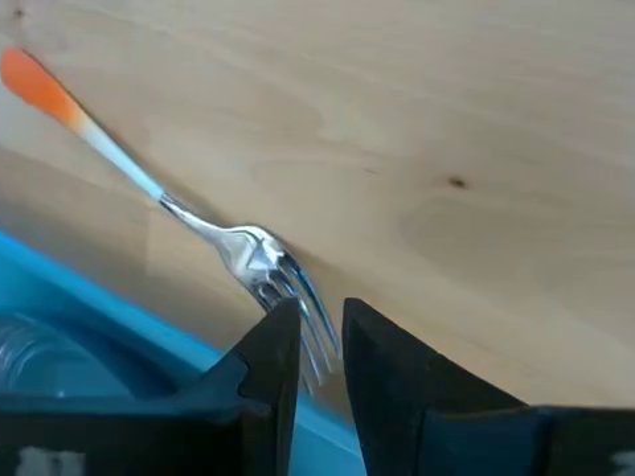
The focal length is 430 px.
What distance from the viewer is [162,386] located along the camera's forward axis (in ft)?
0.56

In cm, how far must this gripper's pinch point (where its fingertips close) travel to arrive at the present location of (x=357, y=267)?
3.6

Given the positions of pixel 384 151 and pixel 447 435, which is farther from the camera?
pixel 384 151

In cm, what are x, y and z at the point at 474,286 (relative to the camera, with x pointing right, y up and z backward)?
(4.5, -1.4, -12.9)

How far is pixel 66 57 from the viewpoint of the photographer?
0.576ft

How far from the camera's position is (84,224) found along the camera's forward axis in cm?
19.4

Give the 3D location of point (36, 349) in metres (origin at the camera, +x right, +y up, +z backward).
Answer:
(-0.151, -0.060, -0.216)

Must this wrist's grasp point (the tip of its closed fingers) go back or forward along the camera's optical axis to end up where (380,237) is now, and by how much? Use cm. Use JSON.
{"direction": "forward", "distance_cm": 2.8}

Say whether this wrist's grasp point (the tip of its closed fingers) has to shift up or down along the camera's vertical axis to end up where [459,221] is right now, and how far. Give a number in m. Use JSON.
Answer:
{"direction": "up", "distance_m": 0.025}

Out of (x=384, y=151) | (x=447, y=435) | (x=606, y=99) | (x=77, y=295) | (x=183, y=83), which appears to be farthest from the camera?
(x=77, y=295)

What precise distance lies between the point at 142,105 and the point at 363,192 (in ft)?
0.32

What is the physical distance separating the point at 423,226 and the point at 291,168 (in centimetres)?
4.7

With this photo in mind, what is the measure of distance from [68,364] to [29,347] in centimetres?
2.5

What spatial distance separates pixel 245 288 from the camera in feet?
0.53

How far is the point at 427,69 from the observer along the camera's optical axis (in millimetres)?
121

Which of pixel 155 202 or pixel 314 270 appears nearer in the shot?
pixel 314 270

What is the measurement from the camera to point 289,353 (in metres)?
0.07

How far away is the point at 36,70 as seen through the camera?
184 mm

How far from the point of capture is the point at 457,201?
0.13 m

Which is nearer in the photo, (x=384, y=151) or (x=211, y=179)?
(x=384, y=151)

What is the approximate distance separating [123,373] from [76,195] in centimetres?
8.7

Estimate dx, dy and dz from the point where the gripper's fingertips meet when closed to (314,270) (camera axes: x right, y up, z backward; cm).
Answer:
(-0.2, 0.9, -4.0)

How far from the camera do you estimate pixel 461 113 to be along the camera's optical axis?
12.0 cm

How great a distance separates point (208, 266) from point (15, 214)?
0.426 feet

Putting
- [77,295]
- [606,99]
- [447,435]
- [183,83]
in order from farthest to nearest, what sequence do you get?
1. [77,295]
2. [183,83]
3. [606,99]
4. [447,435]

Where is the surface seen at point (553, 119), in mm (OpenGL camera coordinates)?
(59, 30, -113)

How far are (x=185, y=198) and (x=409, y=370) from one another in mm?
123
